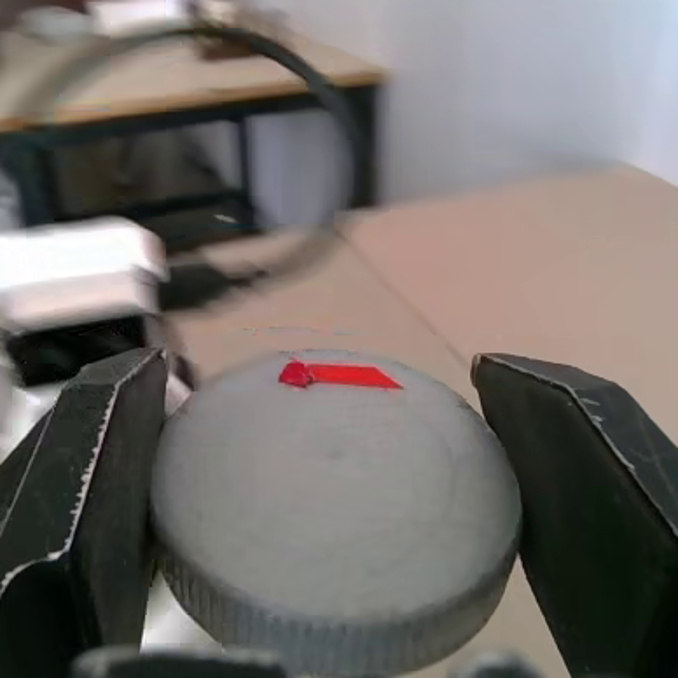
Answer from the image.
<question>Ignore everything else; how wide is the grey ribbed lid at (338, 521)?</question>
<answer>4.3 centimeters.</answer>
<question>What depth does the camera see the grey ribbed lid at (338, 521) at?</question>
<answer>7.9 centimeters.</answer>
